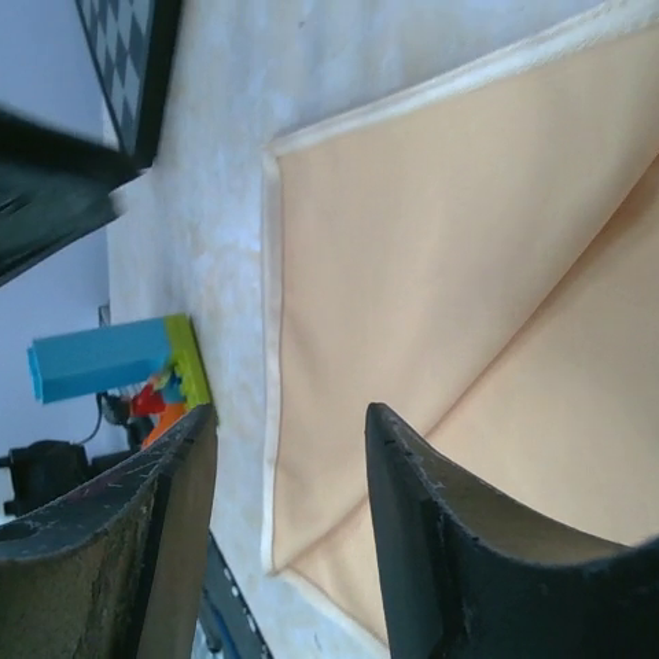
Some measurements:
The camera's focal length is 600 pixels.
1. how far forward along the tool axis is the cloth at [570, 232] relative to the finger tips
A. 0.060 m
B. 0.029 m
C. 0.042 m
C
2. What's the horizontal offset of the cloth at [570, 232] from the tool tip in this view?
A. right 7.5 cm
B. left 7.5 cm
A
